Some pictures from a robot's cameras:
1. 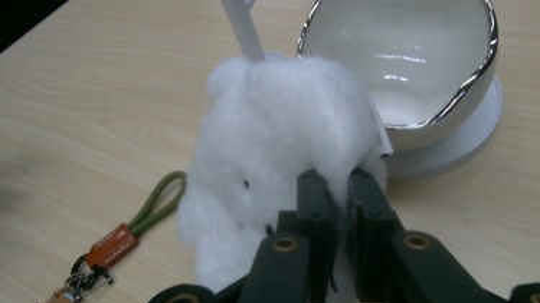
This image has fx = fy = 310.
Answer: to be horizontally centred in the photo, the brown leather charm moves right.
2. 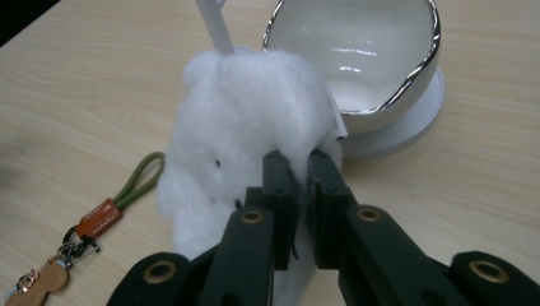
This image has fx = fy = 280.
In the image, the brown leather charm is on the left.
